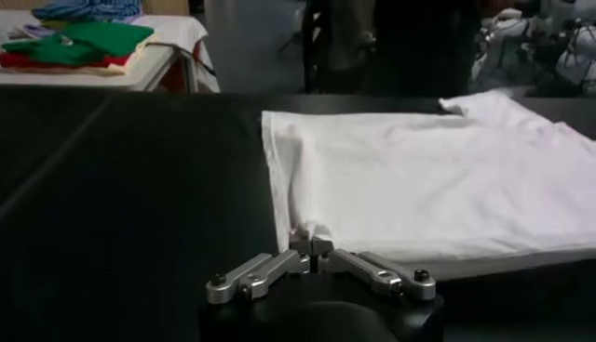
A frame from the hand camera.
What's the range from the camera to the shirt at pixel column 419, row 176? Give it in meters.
0.414 meters

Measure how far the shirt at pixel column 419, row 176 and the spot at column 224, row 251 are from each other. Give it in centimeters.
27.0 centimeters

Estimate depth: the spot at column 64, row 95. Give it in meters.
0.554 meters

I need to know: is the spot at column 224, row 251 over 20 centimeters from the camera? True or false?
true

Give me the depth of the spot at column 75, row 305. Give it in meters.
0.269 meters

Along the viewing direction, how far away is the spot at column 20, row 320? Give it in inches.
10.2 inches

